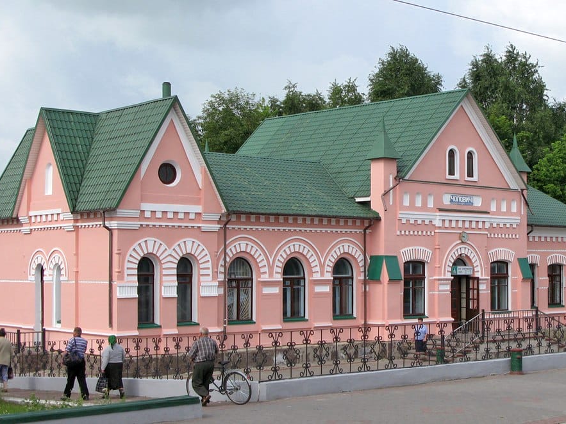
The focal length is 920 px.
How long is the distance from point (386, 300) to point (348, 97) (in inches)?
1391

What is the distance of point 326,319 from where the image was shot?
27333 mm

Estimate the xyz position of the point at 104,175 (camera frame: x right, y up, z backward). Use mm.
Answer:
(-4610, 950, -23685)

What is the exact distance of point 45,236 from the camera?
25.4 metres

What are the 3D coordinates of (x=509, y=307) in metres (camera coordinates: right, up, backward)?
(7.76, -3.25, -31.27)

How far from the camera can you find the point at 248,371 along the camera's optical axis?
19.5 m

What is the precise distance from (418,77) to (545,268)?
30925 mm

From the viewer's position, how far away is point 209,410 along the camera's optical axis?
17.0 metres

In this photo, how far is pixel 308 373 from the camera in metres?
21.9

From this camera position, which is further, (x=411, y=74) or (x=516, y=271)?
(x=411, y=74)

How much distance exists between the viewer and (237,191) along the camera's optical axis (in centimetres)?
2595

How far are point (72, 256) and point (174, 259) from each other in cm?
278

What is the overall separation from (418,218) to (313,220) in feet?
11.9

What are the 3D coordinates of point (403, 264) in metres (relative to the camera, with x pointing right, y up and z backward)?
(3.74, -1.64, -28.43)

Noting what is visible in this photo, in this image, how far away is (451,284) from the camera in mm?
30230

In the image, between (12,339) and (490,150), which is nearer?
(12,339)

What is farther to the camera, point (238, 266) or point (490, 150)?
point (490, 150)

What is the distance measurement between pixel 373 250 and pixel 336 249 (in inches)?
53.4

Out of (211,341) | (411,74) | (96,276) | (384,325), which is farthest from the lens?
(411,74)

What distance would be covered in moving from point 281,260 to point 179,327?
12.9ft

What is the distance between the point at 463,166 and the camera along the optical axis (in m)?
29.8

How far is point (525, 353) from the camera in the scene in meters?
25.0

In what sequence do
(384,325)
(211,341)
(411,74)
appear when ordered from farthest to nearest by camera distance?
(411,74)
(384,325)
(211,341)
